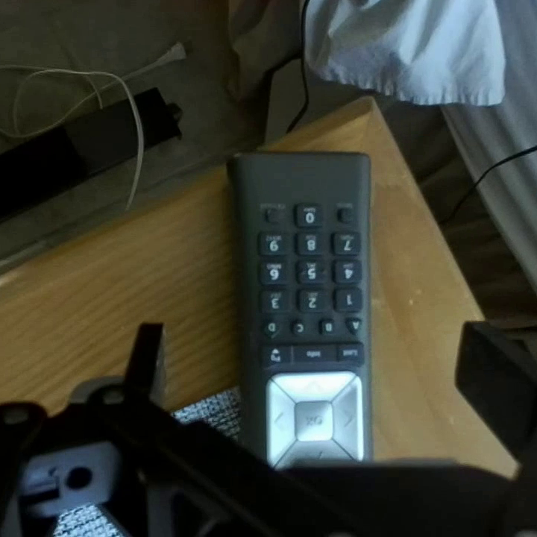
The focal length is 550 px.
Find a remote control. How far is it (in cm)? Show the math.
Location: (302, 191)
Edges: (239, 311), (369, 306)
Size in the image = √((369 - 239)² + (311 - 306)²) = 130 px
Real size ≈ 4.7 cm
Depth = focal length · real size / size in the image = 550 · 4.7 / 130 = 19.9 cm
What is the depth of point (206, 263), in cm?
21.2
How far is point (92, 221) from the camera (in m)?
0.842
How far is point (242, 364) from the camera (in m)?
0.192
